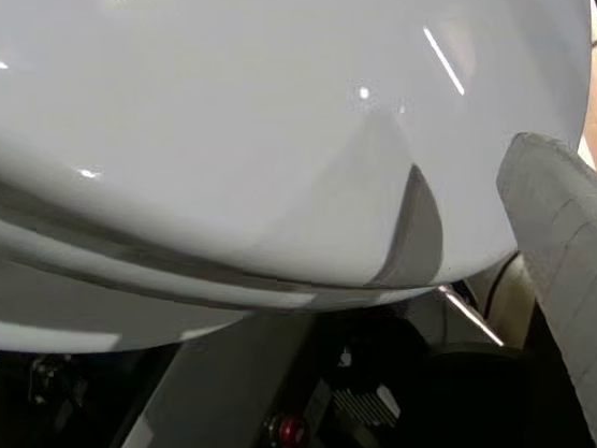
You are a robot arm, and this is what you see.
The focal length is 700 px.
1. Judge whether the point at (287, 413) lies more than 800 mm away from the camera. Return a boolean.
false
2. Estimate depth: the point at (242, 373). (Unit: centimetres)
The depth is 47.4 cm.
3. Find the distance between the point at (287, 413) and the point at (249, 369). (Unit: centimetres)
Around 5.3 cm, point to point.
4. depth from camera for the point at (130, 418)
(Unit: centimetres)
40.2 cm from the camera.
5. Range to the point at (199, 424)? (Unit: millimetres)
Somewhere near 439 mm.
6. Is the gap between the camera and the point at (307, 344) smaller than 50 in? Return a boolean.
true
